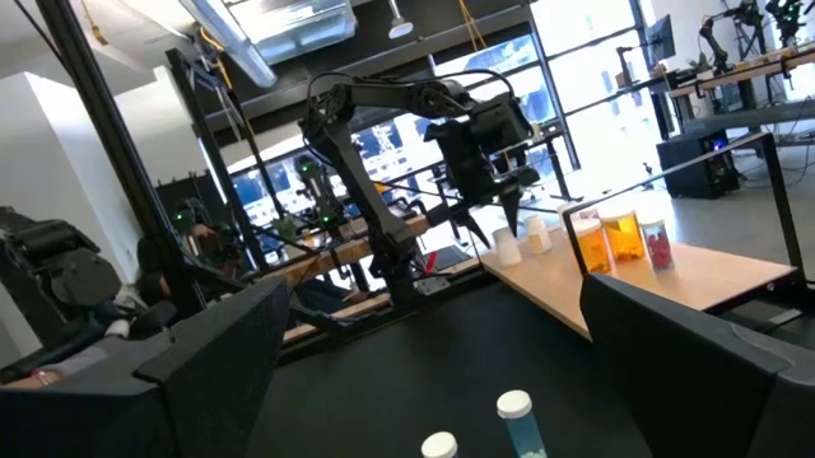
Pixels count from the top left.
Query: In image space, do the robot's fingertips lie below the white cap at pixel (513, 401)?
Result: no
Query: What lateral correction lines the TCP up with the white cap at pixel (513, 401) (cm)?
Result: right: 7.5
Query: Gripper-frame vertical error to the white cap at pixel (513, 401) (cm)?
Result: down: 18.8
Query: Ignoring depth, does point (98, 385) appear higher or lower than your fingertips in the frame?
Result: lower
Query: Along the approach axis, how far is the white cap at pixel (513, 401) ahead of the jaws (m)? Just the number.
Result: 0.163
